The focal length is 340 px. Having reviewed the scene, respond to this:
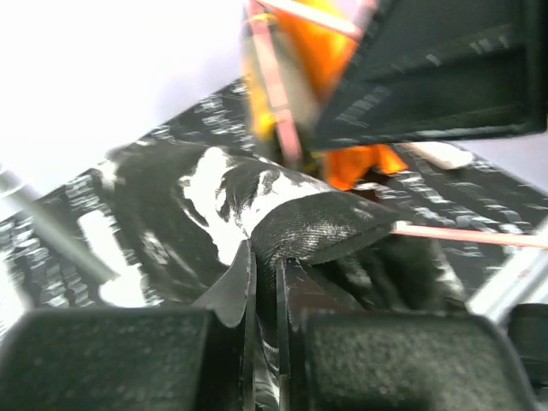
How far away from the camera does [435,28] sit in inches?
3.80

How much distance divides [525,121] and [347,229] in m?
0.063

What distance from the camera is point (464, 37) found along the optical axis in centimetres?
9.2

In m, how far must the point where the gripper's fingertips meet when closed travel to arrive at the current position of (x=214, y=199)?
0.037

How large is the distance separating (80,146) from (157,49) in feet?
0.865

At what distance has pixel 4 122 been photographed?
595 millimetres

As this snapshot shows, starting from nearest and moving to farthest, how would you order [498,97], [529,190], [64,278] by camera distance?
1. [498,97]
2. [529,190]
3. [64,278]

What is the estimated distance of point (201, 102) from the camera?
0.818 m

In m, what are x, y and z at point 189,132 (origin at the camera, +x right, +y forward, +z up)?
(-0.194, 0.758, 0.174)

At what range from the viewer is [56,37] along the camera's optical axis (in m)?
0.572

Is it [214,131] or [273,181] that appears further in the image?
[214,131]

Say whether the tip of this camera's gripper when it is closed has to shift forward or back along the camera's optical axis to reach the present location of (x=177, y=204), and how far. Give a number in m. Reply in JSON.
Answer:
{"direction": "forward", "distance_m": 0.027}

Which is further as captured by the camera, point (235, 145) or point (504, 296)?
point (235, 145)

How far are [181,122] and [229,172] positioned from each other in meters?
0.676

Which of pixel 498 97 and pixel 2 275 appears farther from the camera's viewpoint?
pixel 2 275

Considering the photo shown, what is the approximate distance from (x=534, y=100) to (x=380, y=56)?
4.8 cm

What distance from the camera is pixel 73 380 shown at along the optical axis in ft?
0.097

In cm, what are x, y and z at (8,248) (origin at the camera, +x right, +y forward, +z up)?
(-51.9, 64.4, -7.8)

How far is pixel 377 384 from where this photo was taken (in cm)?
3.1

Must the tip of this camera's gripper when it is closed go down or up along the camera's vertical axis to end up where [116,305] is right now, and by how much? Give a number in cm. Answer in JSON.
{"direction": "down", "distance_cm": 12.9}

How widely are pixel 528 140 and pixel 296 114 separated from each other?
401 millimetres

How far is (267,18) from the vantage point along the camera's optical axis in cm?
45.2

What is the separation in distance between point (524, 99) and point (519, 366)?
81 millimetres

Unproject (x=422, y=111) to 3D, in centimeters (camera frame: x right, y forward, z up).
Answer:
(4.8, 10.8, 3.1)

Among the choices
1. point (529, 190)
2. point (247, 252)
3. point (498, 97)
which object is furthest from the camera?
point (529, 190)

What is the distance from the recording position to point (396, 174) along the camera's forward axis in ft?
1.913

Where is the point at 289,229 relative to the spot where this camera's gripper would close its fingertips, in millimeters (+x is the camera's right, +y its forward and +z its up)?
(7, -25, 12)
